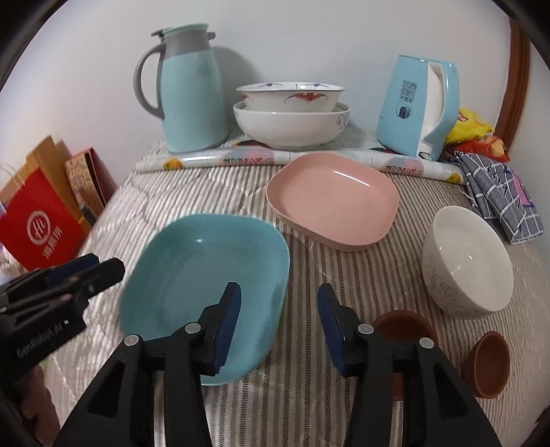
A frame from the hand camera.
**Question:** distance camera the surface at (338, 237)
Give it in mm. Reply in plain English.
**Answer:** Relative to the camera, the surface at (338, 237) sits at a depth of 221mm.

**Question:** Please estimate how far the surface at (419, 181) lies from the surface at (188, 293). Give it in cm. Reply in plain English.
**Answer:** The real-world distance between the surface at (419, 181) and the surface at (188, 293) is approximately 36.9cm.

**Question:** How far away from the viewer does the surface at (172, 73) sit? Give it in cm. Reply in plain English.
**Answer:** In this image, the depth of the surface at (172, 73) is roughly 22.8cm.

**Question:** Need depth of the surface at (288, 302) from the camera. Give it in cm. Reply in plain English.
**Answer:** Looking through the camera, the surface at (288, 302) is about 17.9cm away.

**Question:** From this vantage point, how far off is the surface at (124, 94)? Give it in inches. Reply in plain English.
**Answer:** Relative to the camera, the surface at (124, 94) sits at a depth of 12.9in.

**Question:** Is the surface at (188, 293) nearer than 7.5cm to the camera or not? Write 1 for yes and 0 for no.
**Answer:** 0

